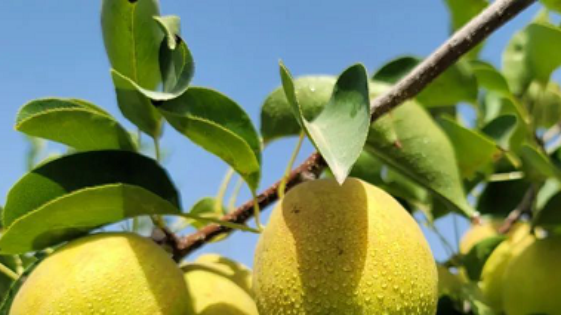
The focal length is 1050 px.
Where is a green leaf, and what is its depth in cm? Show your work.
Position in the image: (385, 138)
Endpoints: (271, 93), (459, 173)
Apparent size = √((459 - 271)² + (173 - 93)²) = 204 px
Actual size ≈ 9.8 cm
Distance = focal length · actual size / apparent size = 1050 · 9.8 / 204 = 50.4 cm
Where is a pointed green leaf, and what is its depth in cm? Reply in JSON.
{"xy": [80, 216], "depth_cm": 45.6}
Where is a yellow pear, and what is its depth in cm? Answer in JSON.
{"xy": [345, 278], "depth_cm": 38.9}
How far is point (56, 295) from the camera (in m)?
0.43
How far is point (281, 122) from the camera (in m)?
0.54
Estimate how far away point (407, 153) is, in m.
0.50
